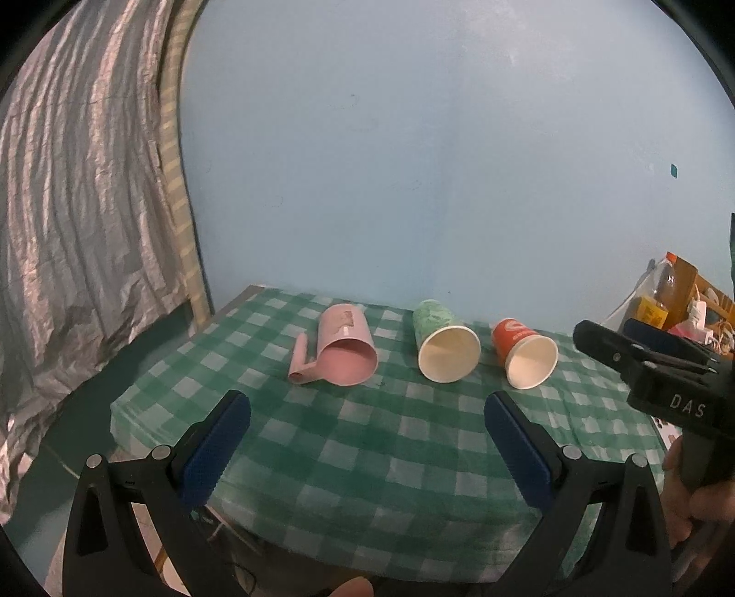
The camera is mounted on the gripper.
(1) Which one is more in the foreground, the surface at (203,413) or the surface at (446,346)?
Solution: surface at (203,413)
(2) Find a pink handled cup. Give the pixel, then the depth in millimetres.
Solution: (345,352), 361 mm
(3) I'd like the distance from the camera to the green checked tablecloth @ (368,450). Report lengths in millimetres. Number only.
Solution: 264
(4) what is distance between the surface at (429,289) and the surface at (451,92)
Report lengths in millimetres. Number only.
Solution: 367
